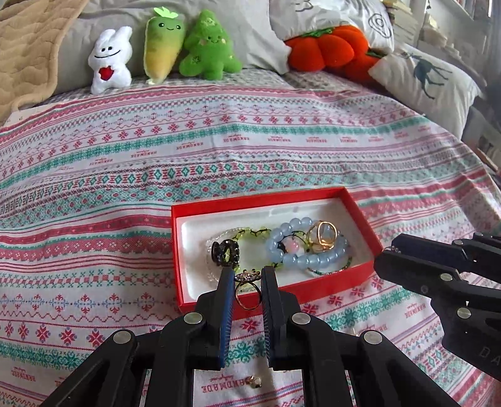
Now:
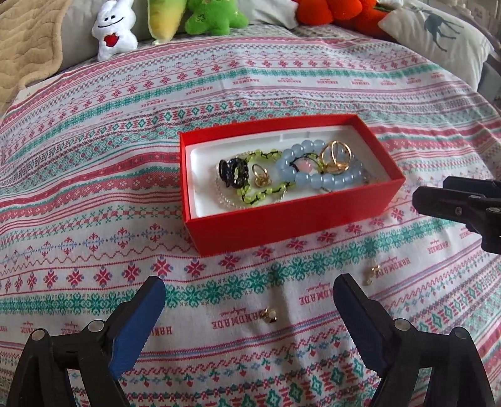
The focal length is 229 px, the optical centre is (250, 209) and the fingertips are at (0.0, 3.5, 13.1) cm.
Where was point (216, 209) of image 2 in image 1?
[206, 287]
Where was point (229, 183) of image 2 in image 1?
[220, 264]
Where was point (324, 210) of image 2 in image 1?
[309, 289]
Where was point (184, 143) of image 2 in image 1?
[175, 215]
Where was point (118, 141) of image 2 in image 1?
[108, 198]
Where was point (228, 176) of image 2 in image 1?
[219, 258]
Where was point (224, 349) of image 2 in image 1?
out of view
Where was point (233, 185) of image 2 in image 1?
[223, 265]
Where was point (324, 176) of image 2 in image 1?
[310, 257]
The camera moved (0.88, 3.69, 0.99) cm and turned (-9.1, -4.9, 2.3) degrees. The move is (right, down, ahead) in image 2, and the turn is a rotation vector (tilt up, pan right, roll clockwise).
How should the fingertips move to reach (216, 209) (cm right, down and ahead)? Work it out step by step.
Same point in image 1: (206, 287)
Lens distortion: too large to triangulate
Depth by eye ~ 17.6 cm
Right of the camera = (x - centre x) * depth / focal length = (216 - 250) * 17.6 / 229 = -2.6 cm
Down from the camera = (y - centre y) * depth / focal length = (209 - 209) * 17.6 / 229 = 0.0 cm
Offset = (right, down, depth) - fingertips = (-2.6, 0.0, 17.6) - (0.0, 3.5, 13.1) = (-2.6, -3.5, 4.5) cm
Between the fingers? no
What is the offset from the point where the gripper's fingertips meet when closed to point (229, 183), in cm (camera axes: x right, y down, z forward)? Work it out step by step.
Same point in image 1: (220, 264)
Lens distortion: small
Corrected for the turn = (220, 264) rotated by (9.1, 4.9, -2.3) degrees = (242, 227)
Disparity in y = 227 - 183 = 44 px
Pixels from centre = 227 - 209 = 18 px
Depth = (focal length * move down - pixels from centre * move ahead) / disparity = (229 * 3.69 - 18 * 0.99) / 44 = (845.01 - 17.82) / 44 = 827.19 / 44 = 18.8 cm
Right of the camera = (x - centre x) * depth / focal length = (229 - 250) * 18.8 / 229 = -1.7 cm
Down from the camera = (y - centre y) * depth / focal length = (183 - 209) * 18.8 / 229 = -2.1 cm
Offset = (right, down, depth) - fingertips = (-1.7, -2.1, 18.8) - (0.0, 3.5, 13.1) = (-1.7, -5.6, 5.7) cm
Between the fingers? no
